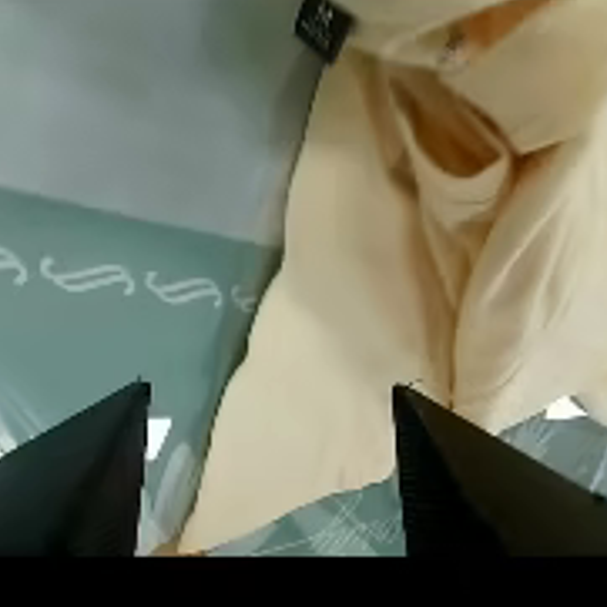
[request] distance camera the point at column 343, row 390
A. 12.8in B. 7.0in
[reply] A.
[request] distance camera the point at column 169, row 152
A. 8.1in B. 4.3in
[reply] A.
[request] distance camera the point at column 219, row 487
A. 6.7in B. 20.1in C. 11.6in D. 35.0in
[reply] C.
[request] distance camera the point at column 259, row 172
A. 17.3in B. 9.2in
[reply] B.
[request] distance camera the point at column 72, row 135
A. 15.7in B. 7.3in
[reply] B.
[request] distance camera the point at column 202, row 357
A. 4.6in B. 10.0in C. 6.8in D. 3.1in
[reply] B.
